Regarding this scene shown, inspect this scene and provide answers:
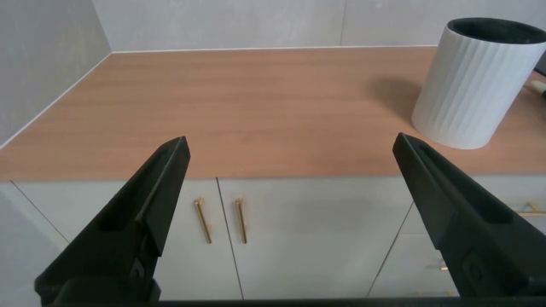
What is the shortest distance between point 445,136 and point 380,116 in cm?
13.8

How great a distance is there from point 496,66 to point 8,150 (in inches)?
35.37

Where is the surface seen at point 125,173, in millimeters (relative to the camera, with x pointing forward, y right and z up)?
(495, -263, -32)

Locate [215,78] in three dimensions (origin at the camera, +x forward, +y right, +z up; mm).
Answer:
(789, -162, 222)

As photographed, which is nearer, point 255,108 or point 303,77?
point 255,108

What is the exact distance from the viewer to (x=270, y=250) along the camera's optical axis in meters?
0.719

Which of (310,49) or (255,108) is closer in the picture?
(255,108)

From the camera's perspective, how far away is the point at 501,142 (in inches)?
21.23

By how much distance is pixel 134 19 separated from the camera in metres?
0.901

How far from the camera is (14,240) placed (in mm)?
587

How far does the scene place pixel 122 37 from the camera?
94.0 cm

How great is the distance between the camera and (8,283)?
1.883ft

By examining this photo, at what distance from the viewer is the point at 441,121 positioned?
51.7 centimetres

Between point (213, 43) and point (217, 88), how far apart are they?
29.9cm

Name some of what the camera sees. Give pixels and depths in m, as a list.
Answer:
- holder (473,81): 0.450 m

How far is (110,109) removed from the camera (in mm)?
668

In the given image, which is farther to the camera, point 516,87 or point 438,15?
point 438,15

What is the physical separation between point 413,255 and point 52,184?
2.831 ft
